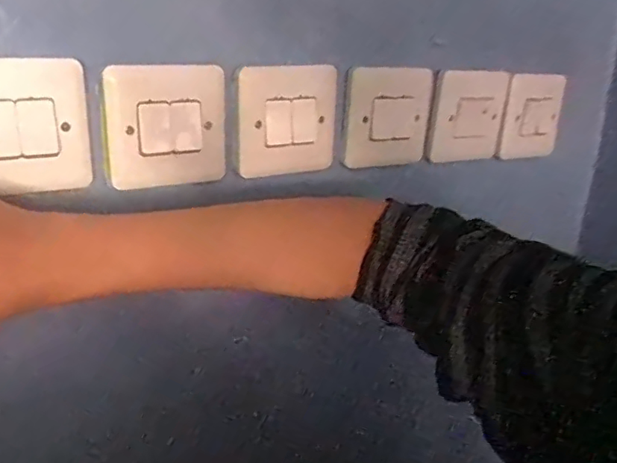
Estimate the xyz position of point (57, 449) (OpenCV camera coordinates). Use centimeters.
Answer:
(-18.6, 16.2, 42.9)

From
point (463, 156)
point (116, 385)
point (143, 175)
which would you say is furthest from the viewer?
point (463, 156)

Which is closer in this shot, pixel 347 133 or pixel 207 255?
pixel 207 255

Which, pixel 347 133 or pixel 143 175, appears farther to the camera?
pixel 347 133

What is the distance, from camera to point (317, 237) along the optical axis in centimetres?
40.3

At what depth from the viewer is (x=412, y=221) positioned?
0.415 metres

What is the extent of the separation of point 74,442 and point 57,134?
0.233 meters

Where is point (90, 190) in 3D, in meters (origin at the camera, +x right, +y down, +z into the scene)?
(-0.140, -0.027, 0.371)

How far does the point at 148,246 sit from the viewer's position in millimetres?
344

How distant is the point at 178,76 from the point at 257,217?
0.343 ft

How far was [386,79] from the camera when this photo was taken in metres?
0.453

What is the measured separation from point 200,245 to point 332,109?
15.0cm

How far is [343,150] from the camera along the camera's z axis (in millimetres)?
460

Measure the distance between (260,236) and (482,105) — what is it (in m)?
0.251

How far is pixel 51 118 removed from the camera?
34.3cm

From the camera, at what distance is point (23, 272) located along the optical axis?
299 mm

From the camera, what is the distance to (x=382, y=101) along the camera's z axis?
46.1 cm

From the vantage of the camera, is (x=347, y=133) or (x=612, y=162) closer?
(x=347, y=133)

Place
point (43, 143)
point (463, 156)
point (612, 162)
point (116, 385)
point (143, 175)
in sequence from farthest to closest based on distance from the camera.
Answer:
point (612, 162) → point (463, 156) → point (116, 385) → point (143, 175) → point (43, 143)

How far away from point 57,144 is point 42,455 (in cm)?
23.4

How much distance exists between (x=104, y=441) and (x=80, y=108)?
25.1cm

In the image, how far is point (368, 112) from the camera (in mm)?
460

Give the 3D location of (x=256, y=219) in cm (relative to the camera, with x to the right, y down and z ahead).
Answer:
(-3.5, -0.8, 39.0)
